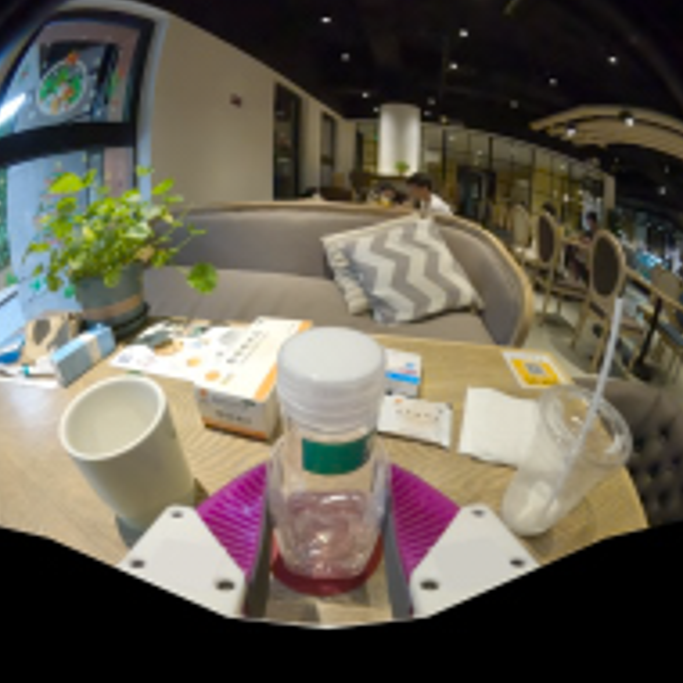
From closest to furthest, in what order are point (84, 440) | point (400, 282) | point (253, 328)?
point (84, 440) < point (253, 328) < point (400, 282)

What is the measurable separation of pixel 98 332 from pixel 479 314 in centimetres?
114.0

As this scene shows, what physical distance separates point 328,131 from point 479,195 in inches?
120.02

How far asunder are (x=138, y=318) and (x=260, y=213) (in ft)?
3.38

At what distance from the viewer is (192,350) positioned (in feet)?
1.35

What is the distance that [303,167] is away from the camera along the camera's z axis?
4.09m

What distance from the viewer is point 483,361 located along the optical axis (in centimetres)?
43.2

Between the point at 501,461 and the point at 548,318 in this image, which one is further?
the point at 548,318

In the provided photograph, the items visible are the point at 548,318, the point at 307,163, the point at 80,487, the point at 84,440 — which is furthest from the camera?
the point at 307,163

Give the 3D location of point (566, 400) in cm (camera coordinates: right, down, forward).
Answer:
(16.5, 4.3, 18.3)

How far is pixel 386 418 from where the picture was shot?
1.034ft

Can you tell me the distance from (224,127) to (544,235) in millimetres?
2825

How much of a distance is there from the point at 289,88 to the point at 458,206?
146.41 inches

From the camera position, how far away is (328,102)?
3.95 m

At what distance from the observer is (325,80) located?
350.0cm

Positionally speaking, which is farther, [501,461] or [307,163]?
[307,163]

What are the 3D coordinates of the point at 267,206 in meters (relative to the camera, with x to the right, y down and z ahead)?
(-0.337, -0.629, 1.342)

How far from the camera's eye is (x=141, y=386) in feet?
0.64

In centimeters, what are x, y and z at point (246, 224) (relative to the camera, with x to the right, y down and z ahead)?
(-43.7, -54.4, 134.1)

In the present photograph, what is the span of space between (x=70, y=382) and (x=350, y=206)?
1.27 m

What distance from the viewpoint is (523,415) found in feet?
1.05

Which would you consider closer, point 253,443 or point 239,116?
point 253,443

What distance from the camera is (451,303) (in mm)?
1049
